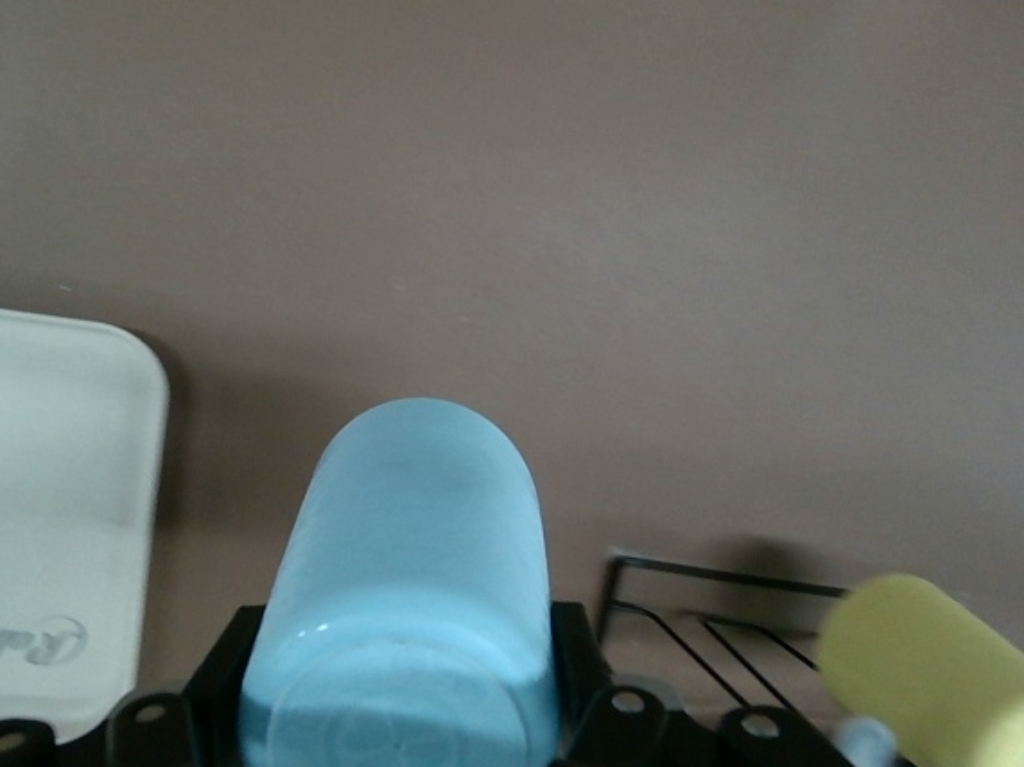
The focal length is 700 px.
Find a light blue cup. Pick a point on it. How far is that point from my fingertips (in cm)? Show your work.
Where the fingertips would meet: at (412, 634), depth ≈ 16.4 cm
Light blue cup: at (400, 678), depth ≈ 11.6 cm
Ahead = object depth - fingertip depth = 11.6 - 16.4 = -4.8 cm
Right of the fingertips ≈ 0.1 cm
Down from the fingertips ≈ -1.1 cm
Straight-line distance = √(ahead² + right² + down²) = √((-4.8)² + 0.1² + (-1.1)²) = 4.9 cm
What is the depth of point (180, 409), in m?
0.355
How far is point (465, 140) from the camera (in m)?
0.358
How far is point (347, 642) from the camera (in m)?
0.116
